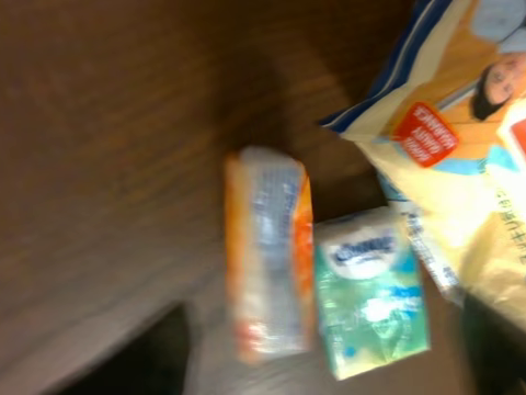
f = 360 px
Turning the image 90 degrees clockwise, in which half would the wipes pack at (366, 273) land, top or bottom?

bottom

Which would be the incorrect pick if the instruction was 'take the one on the left in this view', the wipes pack or the packet at (488, 126)?

the packet

If someone wants to set a spoon beside the packet at (488, 126) on the same side as the gripper, which side, left or right, in the camera's view should they use?

left

